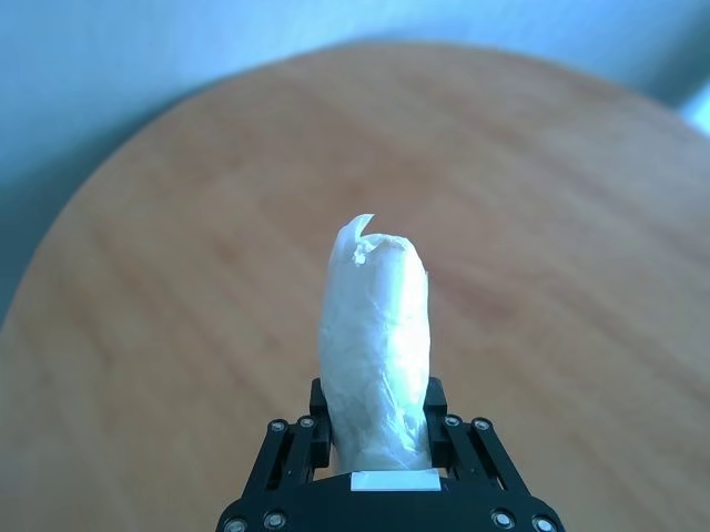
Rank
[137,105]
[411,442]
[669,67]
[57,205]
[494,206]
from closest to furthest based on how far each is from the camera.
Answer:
[411,442], [494,206], [137,105], [57,205], [669,67]

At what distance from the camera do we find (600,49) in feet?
2.296

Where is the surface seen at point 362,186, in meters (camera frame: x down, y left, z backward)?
(-0.068, -0.010, -0.355)

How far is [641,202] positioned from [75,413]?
0.429 metres

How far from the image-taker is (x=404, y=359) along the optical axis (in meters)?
0.148

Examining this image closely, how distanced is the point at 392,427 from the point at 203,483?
14.8 cm

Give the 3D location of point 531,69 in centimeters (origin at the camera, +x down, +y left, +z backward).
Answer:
(-20.5, -18.6, -44.0)

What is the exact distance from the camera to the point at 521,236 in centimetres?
32.7

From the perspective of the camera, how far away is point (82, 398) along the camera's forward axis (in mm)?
261

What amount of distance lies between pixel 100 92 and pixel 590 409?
0.465m

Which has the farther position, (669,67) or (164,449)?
(669,67)

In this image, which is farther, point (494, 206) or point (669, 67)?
point (669, 67)

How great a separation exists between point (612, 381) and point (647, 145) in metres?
0.234

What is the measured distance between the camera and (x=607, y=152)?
37.5 centimetres

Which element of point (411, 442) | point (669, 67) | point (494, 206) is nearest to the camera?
point (411, 442)

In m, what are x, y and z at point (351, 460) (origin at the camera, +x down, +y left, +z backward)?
(0.062, 0.000, -0.142)

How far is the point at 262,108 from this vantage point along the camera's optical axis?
41.0cm

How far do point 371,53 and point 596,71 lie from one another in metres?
0.502

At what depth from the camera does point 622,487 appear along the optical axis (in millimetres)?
234

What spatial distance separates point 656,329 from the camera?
0.933 feet

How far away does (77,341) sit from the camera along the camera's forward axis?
28.1 cm

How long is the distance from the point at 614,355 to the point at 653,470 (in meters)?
0.068

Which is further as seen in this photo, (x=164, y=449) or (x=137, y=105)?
(x=137, y=105)
